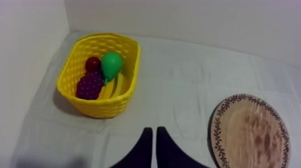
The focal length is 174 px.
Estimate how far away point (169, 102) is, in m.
0.493
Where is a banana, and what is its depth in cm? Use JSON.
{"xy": [119, 85], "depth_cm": 49.8}
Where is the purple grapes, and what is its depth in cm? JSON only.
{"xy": [89, 86], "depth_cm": 43.4}
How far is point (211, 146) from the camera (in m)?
0.418
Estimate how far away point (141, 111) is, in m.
0.472
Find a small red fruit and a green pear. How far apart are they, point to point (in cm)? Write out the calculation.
Small red fruit: pixel (92, 63), depth ≈ 47.9 cm
Green pear: pixel (111, 64), depth ≈ 46.6 cm
Difference in the image plane ≈ 6.0 cm
Depth difference = 47.9 − 46.6 = 1.3 cm
Total distance = √(difference in the image plane² + depth difference²) = √(6.0² + 1.3²) = 6.1 cm
